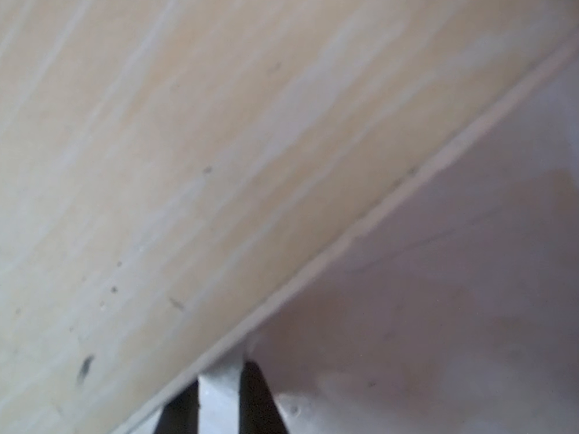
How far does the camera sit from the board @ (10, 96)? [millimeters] 75mm
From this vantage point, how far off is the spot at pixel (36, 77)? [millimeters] 74mm
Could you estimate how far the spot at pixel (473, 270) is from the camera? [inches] 3.8in
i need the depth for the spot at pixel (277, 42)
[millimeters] 73mm
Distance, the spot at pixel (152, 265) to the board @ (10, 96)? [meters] 0.048m
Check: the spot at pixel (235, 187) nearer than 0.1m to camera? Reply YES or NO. YES
